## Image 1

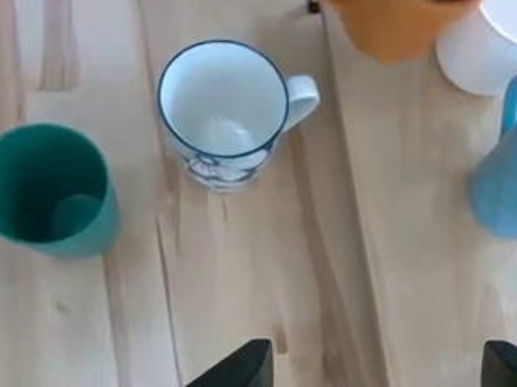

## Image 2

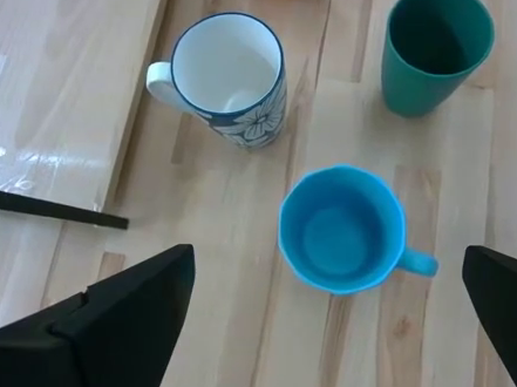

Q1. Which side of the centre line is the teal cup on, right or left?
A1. right

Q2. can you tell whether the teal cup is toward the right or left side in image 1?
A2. left

